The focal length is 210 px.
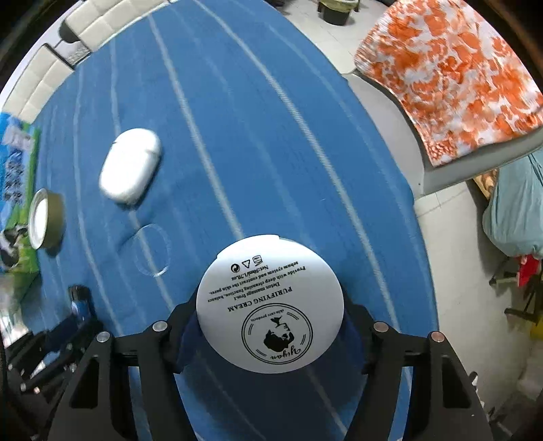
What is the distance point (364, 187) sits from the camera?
0.132 metres

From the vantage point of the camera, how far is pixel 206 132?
0.447 feet

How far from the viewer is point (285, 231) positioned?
0.132 metres

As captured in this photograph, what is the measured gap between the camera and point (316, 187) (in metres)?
0.133

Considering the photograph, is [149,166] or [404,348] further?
[149,166]

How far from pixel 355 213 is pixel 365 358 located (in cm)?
9.5

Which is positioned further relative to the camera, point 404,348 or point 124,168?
point 124,168

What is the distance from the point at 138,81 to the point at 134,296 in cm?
20.7

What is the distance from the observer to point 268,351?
90mm

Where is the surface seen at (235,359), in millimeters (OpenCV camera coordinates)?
(-17, 63, 90)

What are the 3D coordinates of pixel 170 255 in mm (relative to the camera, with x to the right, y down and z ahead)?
(-70, 16, 136)

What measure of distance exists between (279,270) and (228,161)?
0.276 ft

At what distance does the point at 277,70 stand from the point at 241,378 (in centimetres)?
24.7

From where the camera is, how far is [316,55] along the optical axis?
13.6 centimetres

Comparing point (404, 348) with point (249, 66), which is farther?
point (249, 66)

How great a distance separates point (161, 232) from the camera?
0.446 feet

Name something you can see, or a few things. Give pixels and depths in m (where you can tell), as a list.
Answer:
- round white cream jar (270, 304): 0.091 m
- lighter (80, 302)
- orange-and-white patterned cloth (455, 75)

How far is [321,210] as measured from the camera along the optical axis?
0.435 feet
